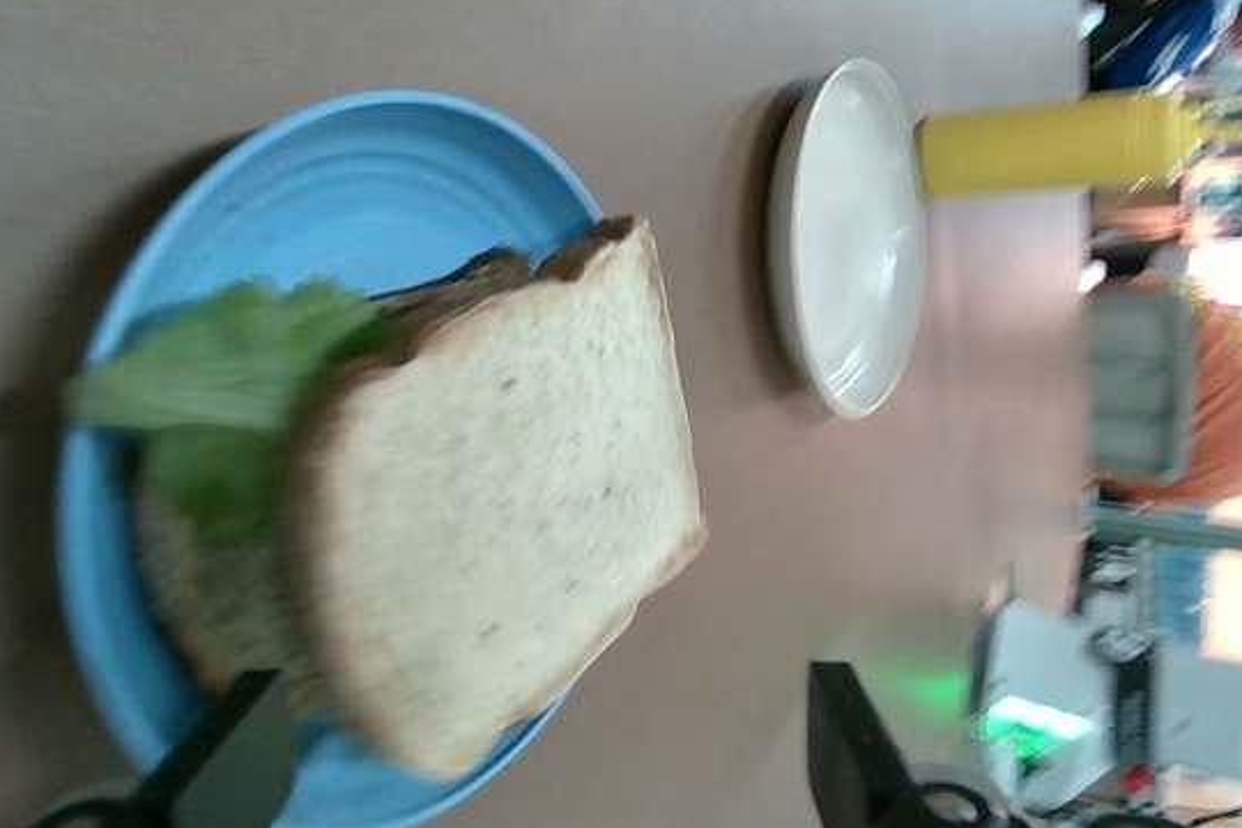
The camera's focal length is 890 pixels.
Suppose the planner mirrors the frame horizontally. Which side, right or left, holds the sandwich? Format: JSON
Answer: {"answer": "right"}
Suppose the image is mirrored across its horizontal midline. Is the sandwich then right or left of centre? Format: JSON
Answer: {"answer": "left"}
